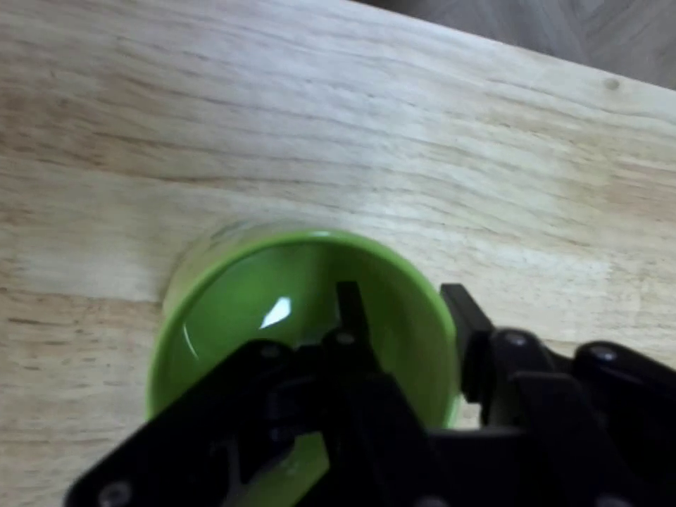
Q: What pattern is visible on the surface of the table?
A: The table displays a natural wood grain with darker streaks running across it.
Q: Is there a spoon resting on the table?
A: No, there is not.
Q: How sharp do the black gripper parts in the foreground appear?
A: The black gripper parts appear blurred and out of focus.
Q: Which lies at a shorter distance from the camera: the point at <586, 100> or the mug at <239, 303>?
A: Should be the mug at <239, 303>.
